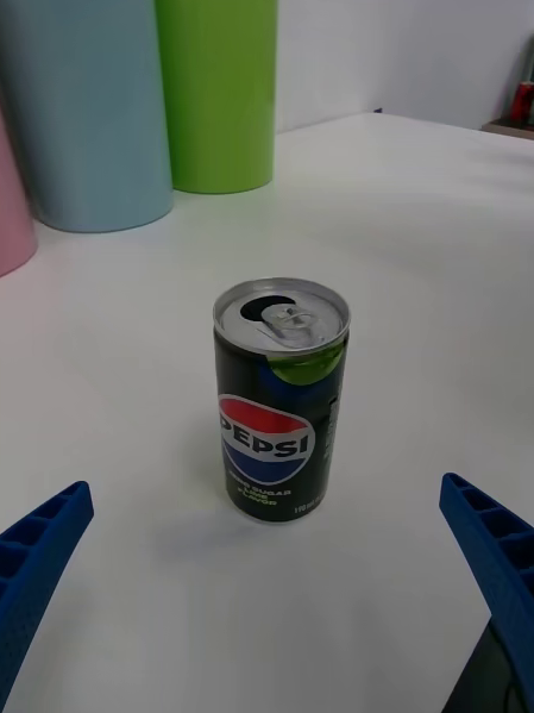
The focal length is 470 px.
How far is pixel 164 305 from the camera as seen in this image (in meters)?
0.38

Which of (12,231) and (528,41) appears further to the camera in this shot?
(528,41)

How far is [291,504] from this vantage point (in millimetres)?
211

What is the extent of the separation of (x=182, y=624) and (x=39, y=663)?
53 mm

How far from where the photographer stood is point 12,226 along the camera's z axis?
16.11 inches

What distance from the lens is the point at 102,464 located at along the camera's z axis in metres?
0.25

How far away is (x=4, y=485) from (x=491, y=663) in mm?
233

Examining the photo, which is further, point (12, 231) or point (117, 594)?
point (12, 231)

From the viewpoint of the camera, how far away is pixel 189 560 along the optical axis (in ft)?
0.68

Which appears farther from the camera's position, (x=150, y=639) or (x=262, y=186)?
(x=262, y=186)

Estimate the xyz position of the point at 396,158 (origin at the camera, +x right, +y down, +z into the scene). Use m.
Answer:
(0.196, -0.299, 0.704)

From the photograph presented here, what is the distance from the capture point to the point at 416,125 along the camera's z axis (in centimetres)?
88.0

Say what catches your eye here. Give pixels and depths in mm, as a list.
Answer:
- can [280,404]: 172 mm

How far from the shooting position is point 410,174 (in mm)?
646

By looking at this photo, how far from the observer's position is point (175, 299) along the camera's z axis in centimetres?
38.2

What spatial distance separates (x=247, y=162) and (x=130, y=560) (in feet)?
1.60

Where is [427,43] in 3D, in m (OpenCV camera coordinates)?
(0.353, -0.689, 1.020)

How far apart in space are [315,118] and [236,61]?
0.42m
